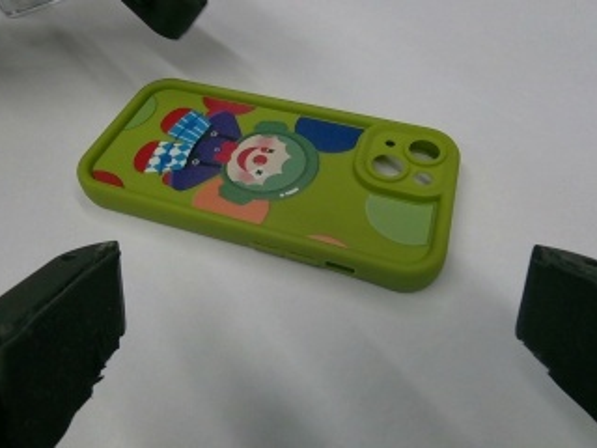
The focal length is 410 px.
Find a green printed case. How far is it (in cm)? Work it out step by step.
Pixel: (316, 183)
Edges: (112, 123), (449, 219)
Apparent size = √((449 − 112)² + (219 − 123)²) = 350 px
Real size ≈ 14.9 cm
Depth = focal length × real size / apparent size = 410 × 14.9 / 350 = 17.5 cm
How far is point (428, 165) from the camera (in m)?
0.16
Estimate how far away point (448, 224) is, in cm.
14.7
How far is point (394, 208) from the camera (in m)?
0.15
